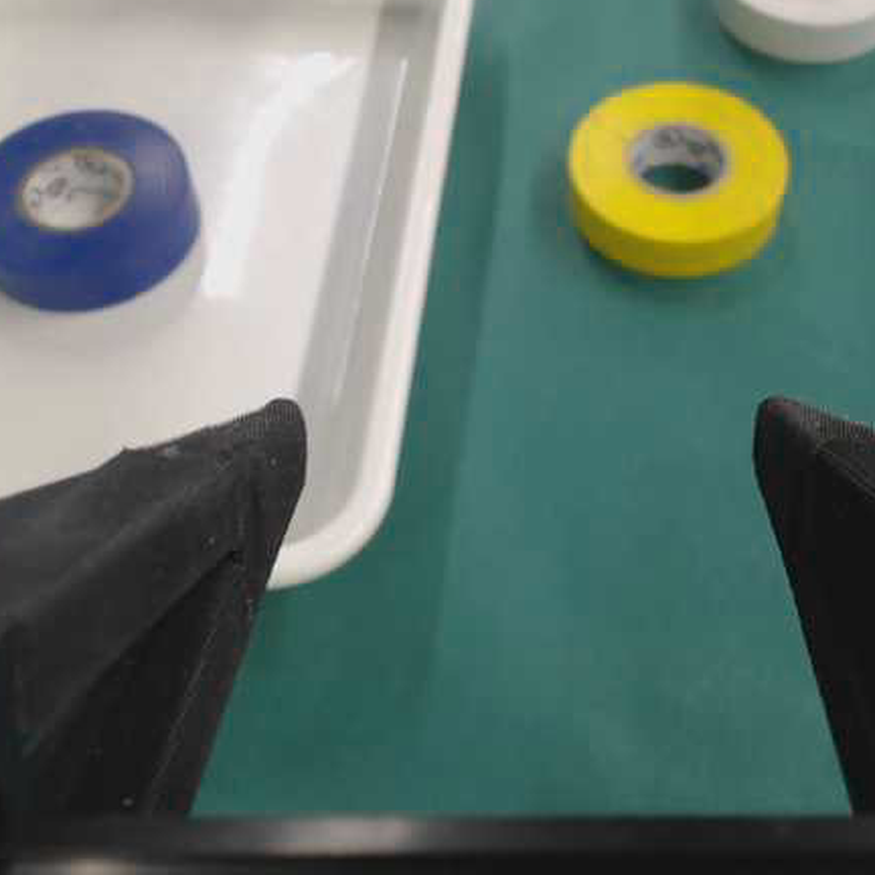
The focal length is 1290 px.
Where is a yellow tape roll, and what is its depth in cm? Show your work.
Position in the image: (679, 167)
Opposite edges: (572, 180), (786, 180)
Apparent size = 786 - 572 = 214 px
Actual size: about 7.2 cm
Depth = focal length * actual size / apparent size = 1290 * 7.2 / 214 = 43.4 cm
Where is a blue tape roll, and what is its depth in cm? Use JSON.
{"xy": [82, 215], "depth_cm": 43.8}
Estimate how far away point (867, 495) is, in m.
0.119
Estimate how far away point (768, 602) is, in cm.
36.7
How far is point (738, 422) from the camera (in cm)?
40.2
